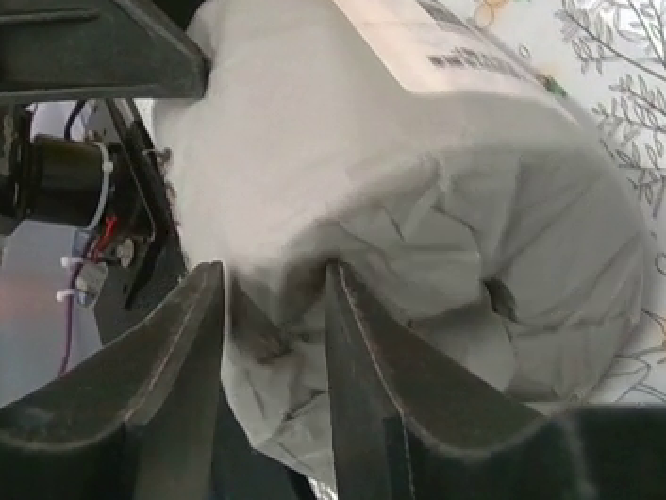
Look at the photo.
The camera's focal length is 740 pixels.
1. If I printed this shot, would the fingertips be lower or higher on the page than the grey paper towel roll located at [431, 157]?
The fingertips are lower in the shot.
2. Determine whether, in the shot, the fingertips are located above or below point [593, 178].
In the shot, the fingertips are below point [593, 178].
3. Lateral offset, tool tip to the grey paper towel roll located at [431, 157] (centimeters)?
Roughly 3.0 centimeters to the right for the grey paper towel roll located at [431, 157].
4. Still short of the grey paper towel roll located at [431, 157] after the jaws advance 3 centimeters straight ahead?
No
